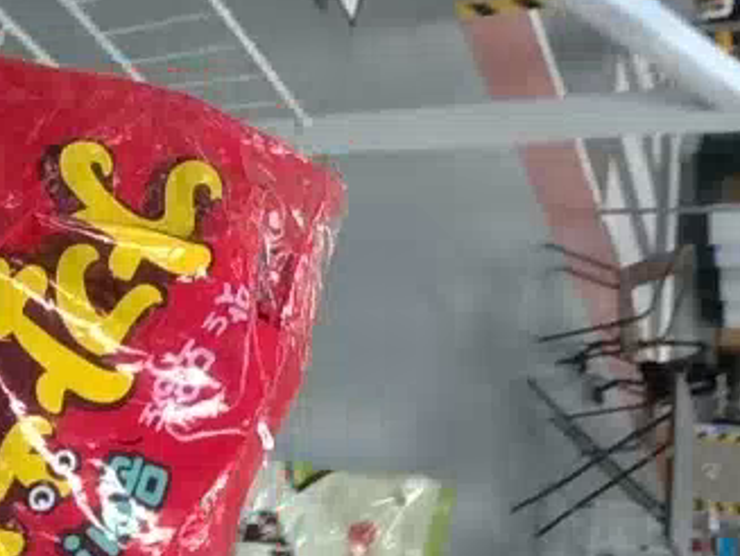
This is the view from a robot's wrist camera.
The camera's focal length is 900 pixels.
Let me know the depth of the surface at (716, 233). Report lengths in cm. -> 560
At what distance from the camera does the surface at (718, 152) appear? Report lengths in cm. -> 558
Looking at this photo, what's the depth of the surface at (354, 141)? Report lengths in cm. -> 45
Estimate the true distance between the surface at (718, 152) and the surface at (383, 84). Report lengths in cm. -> 333
